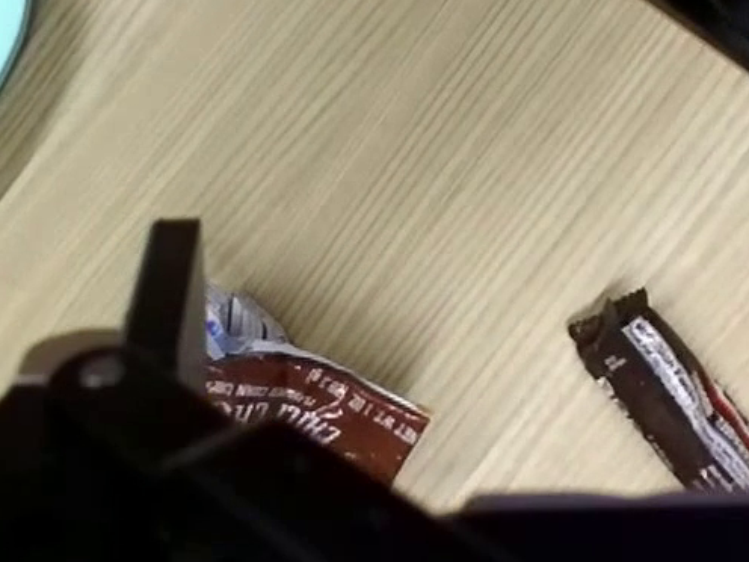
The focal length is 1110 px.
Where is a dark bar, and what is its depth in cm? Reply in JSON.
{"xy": [684, 395], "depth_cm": 40.5}
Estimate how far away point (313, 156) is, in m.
0.442
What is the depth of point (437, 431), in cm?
42.8
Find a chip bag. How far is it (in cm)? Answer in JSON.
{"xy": [322, 395], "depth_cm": 39.2}
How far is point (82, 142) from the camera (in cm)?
45.7
